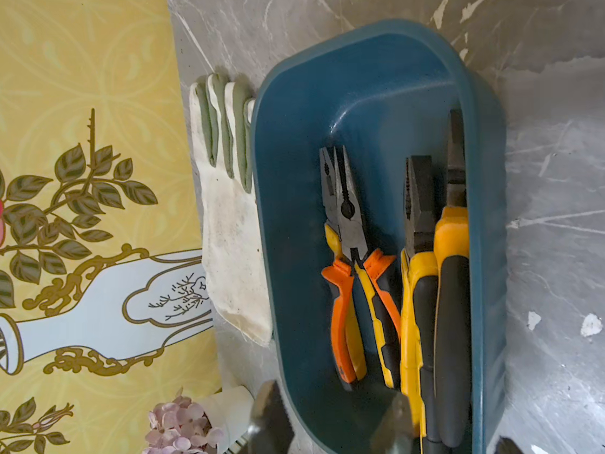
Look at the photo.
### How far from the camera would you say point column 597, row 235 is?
6.2 inches

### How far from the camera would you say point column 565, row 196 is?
6.6 inches

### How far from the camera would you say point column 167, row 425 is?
16.6 inches

